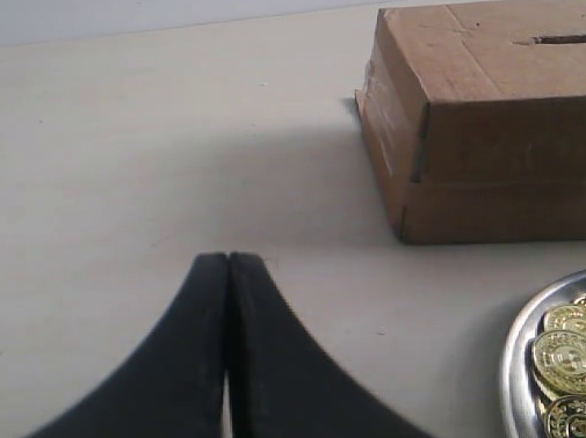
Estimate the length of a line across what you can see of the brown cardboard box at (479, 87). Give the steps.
True size ≈ 16.2 cm
Edge pixels: (477, 4), (485, 241)
Apparent size = sqrt((485 - 477)^2 + (241 - 4)^2) = 237 px
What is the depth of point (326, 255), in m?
0.36
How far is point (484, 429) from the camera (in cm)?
26.7
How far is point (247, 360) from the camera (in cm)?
7.9
